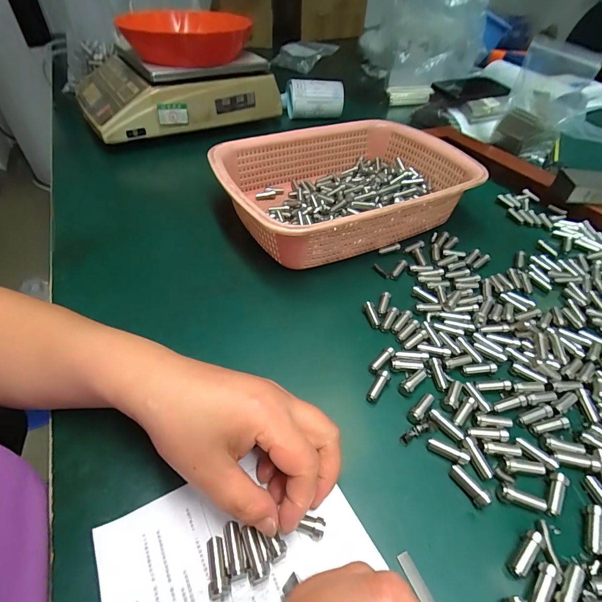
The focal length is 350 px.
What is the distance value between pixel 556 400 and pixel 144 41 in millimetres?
693

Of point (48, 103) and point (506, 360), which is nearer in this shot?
point (506, 360)

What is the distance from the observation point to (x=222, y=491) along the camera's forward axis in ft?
0.619

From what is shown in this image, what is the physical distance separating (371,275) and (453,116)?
0.488m

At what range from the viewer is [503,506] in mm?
227

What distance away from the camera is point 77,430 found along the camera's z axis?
0.246 metres

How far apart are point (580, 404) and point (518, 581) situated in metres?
0.147

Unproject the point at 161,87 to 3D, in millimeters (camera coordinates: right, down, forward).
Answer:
(-222, -339, 559)

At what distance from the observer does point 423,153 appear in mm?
506

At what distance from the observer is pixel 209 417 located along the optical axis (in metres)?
0.186

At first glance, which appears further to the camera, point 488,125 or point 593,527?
point 488,125

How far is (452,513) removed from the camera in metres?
0.226

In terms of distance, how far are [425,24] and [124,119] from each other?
2.059 ft

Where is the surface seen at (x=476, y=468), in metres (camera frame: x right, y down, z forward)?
(0.119, 0.114, 0.239)

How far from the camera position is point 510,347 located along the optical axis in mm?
308

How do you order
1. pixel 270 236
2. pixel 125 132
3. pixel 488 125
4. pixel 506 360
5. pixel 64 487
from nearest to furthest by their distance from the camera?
pixel 64 487 → pixel 506 360 → pixel 270 236 → pixel 125 132 → pixel 488 125

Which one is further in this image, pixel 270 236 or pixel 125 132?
pixel 125 132

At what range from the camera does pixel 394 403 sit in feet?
0.900

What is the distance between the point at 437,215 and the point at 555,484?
0.293 meters

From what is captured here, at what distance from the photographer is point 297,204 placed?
0.445 meters

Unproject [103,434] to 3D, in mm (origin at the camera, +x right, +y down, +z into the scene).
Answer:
(-137, 93, 244)

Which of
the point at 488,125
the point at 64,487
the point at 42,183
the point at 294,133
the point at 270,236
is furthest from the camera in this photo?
the point at 42,183

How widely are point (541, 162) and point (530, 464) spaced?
1.876 feet
